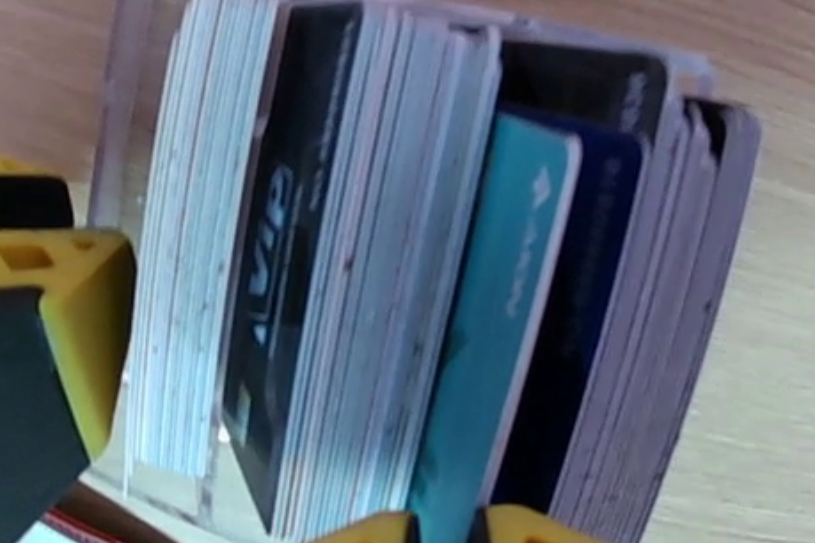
> Listing them left to right as the camera sees them, which should I name first, the black VIP card near (x=283, y=219) or the teal credit card near (x=535, y=162)?
1. the black VIP card
2. the teal credit card
1
> Seen from the camera, which direction should I sweep my arm to get from the black VIP card near (x=283, y=219) over to the teal credit card near (x=535, y=162): right or left?
1. right
2. left
1
